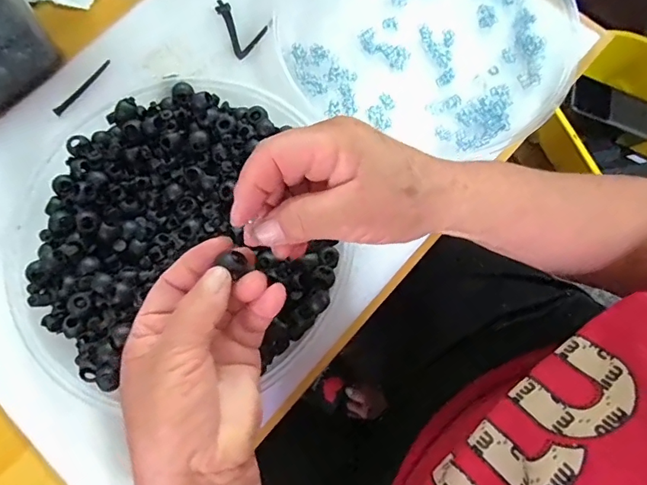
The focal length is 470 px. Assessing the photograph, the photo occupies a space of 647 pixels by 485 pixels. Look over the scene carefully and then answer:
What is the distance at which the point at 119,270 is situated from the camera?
332mm

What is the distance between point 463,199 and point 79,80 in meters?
0.346

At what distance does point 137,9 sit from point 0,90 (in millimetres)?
134

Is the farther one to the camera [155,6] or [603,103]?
[603,103]

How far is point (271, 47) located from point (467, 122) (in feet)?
0.582

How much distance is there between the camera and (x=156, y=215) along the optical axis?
34.4 centimetres

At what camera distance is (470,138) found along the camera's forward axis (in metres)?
0.361

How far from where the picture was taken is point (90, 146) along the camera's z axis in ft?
1.113

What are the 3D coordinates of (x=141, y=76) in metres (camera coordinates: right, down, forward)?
(-0.155, -0.142, 0.393)

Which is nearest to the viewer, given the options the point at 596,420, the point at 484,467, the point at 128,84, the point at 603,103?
the point at 596,420

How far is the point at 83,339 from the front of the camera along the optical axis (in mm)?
315

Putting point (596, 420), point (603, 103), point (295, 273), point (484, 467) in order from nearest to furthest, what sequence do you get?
point (596, 420) < point (484, 467) < point (295, 273) < point (603, 103)

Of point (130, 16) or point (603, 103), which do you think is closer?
point (130, 16)

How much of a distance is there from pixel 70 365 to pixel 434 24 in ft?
1.239

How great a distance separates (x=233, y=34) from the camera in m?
0.397

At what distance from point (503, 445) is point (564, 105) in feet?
1.660

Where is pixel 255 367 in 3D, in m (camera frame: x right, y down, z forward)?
(-0.037, 0.067, 0.263)

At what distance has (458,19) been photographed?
388 millimetres

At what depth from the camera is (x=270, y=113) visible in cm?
34.4

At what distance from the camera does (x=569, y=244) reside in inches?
10.48

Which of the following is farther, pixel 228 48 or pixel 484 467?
pixel 228 48

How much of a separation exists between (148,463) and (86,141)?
0.231 m

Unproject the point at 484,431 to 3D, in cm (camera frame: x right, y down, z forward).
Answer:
(8.1, 9.3, 23.9)
